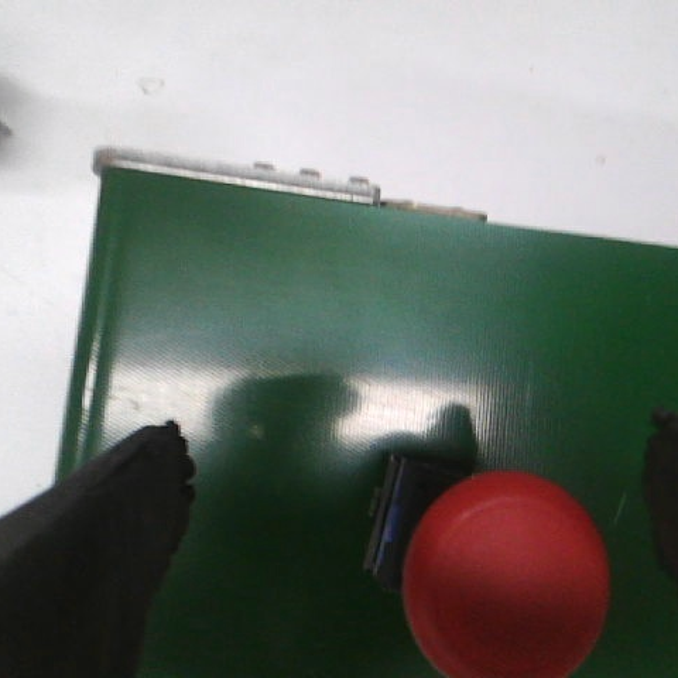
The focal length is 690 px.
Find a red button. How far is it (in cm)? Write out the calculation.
Pixel: (504, 572)
Edges: (404, 574), (608, 574)
Apparent size = 608 - 404 = 204 px
Actual size ≈ 3.8 cm
Depth = focal length × actual size / apparent size = 690 × 3.8 / 204 = 12.9 cm
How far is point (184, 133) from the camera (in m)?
0.26
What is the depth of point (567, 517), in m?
0.13
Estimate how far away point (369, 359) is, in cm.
19.8
